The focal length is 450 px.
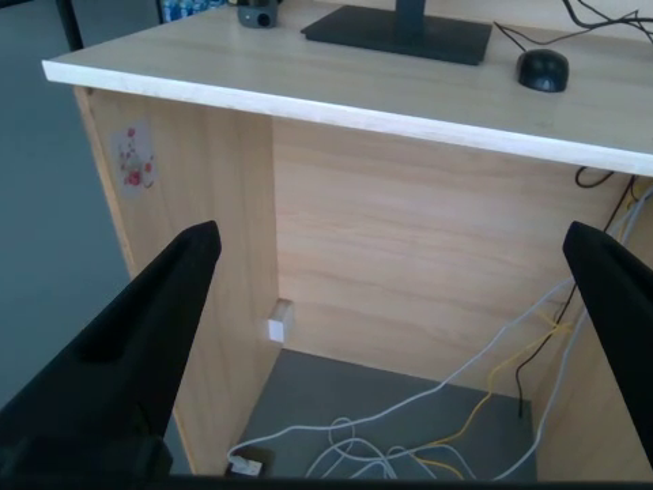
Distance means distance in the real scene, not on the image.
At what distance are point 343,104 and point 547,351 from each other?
93.0 cm

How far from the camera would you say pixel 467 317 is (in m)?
1.078

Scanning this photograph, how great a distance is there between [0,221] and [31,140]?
0.538 meters

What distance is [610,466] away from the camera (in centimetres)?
74.4

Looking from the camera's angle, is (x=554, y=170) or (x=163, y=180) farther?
(x=554, y=170)

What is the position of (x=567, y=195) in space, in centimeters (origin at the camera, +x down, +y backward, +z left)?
(-9.6, -83.9, -47.1)

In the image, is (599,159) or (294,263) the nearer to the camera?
(599,159)

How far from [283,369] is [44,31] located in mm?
2953

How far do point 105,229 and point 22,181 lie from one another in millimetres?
523

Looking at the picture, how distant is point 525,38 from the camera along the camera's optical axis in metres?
0.628

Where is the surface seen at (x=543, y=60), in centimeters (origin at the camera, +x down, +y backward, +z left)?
(-19.2, -45.2, -22.6)

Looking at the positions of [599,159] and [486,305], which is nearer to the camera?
[599,159]

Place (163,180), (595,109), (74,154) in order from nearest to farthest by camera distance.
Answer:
1. (595,109)
2. (163,180)
3. (74,154)

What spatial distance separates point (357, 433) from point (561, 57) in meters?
0.976

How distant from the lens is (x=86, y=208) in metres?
1.778

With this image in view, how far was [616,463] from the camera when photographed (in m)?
0.723

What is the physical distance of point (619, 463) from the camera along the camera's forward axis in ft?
2.356

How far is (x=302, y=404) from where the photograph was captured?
1.195 metres

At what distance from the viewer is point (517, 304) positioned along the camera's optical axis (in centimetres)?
101.4

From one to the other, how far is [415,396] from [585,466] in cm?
45.0

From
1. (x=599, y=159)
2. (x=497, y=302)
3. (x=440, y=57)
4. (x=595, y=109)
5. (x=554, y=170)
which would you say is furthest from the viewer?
(x=497, y=302)

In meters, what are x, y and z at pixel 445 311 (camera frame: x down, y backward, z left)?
(0.167, -1.085, -0.295)

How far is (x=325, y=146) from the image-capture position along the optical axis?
910 mm
